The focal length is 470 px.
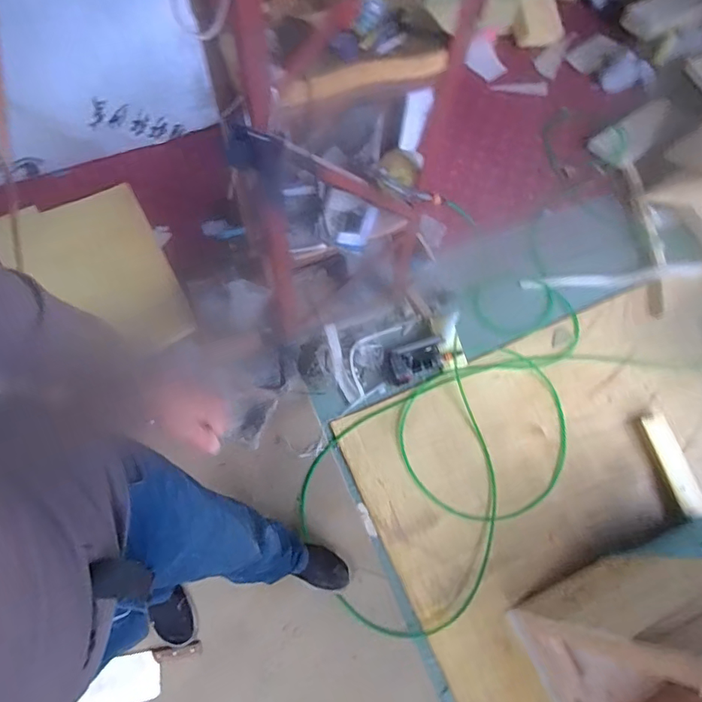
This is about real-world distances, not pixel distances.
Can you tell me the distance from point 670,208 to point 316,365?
1.459 metres

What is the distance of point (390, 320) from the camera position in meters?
1.557

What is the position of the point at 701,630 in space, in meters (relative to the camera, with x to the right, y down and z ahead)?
(0.529, 0.425, 0.717)

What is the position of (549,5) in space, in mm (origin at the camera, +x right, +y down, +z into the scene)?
(837, -1456, 2069)

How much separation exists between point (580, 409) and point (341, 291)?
0.847m

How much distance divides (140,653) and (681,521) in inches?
60.41

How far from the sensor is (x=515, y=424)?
1.521m

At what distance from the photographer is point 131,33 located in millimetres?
1596

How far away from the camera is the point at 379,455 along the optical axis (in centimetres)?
138.4

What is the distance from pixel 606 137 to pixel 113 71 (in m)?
1.869

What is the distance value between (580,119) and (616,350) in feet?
3.584

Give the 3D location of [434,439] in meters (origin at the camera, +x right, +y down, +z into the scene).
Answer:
(0.262, 0.283, 1.500)

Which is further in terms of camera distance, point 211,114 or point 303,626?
point 211,114

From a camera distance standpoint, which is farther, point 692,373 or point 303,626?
point 692,373

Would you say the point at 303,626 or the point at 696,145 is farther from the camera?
the point at 696,145

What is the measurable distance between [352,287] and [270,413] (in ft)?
1.552

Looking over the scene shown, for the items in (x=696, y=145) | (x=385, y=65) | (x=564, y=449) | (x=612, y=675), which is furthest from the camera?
(x=696, y=145)

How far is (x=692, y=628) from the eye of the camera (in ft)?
2.401

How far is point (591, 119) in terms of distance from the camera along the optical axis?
6.713 ft

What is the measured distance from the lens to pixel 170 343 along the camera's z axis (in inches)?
60.22

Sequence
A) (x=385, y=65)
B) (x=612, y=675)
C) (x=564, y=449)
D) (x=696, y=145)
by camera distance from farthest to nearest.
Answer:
(x=696, y=145)
(x=564, y=449)
(x=612, y=675)
(x=385, y=65)

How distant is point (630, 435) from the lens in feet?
4.880

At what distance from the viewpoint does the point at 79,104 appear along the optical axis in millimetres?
1627
